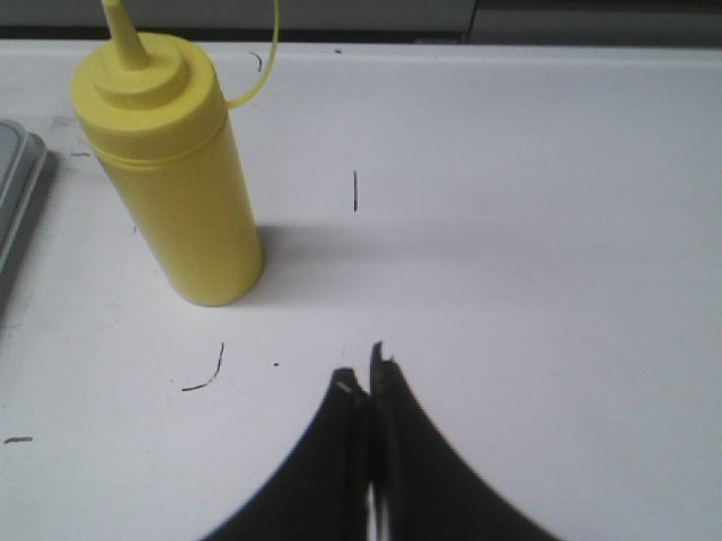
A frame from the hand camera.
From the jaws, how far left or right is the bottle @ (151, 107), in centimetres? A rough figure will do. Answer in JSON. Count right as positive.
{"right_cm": -9}

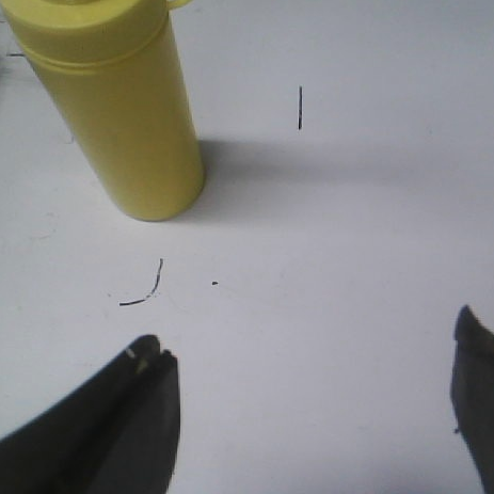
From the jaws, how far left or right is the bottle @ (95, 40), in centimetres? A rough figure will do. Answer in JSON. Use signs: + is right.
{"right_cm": -8}

